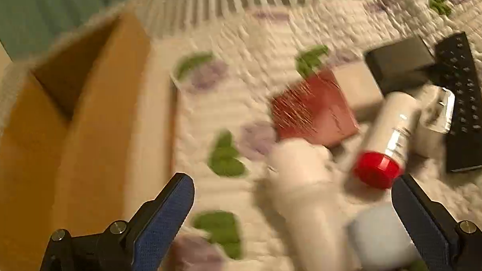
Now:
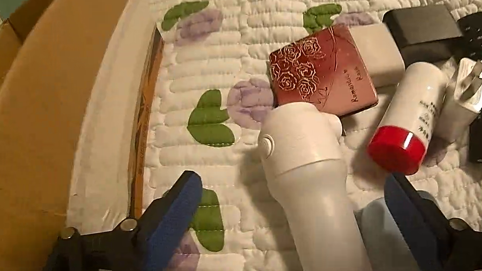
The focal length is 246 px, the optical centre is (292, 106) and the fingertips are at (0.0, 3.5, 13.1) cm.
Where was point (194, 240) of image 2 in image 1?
[219, 251]
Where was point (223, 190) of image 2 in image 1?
[240, 211]
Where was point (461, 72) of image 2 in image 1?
[428, 98]
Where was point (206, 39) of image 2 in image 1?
[215, 87]
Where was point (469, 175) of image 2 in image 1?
[446, 183]
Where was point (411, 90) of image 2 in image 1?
[387, 118]
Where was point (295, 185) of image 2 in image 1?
[296, 203]
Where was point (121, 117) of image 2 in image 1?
[154, 157]
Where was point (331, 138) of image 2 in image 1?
[321, 165]
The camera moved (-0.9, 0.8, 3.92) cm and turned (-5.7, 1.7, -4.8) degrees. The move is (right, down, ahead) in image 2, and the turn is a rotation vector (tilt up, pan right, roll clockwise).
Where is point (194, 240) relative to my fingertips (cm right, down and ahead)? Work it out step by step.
In image 1: (219, 251)
Lens distortion: too large to triangulate
Depth by eye: about 11.9 cm
Right of the camera: about -5.7 cm
Down from the camera: about 7.8 cm
From the fingertips = (right, down, depth) - fingertips = (-5.7, 7.8, 11.9) - (0.0, 3.5, 13.1) = (-5.7, 4.3, -1.2) cm
Between the fingers? no
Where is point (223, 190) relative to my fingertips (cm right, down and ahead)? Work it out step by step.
In image 1: (240, 211)
Lens distortion: too large to triangulate
Depth by eye: about 13.8 cm
Right of the camera: about -4.2 cm
Down from the camera: about 5.1 cm
From the fingertips = (right, down, depth) - fingertips = (-4.2, 5.1, 13.8) - (0.0, 3.5, 13.1) = (-4.2, 1.6, 0.7) cm
Between the fingers? maybe
